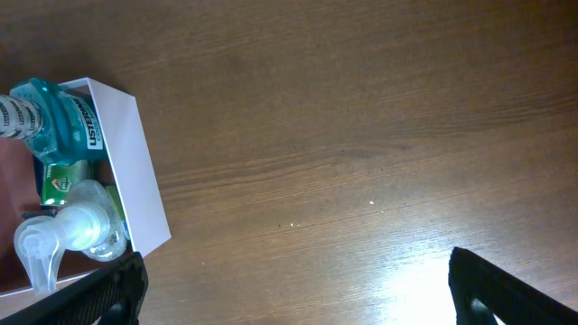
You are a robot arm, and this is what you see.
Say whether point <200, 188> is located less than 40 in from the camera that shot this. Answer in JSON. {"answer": true}
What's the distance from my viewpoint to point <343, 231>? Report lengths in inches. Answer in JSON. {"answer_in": 15}
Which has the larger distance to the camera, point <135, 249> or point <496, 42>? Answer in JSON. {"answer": "point <496, 42>"}
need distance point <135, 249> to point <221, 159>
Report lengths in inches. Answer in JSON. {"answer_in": 6}
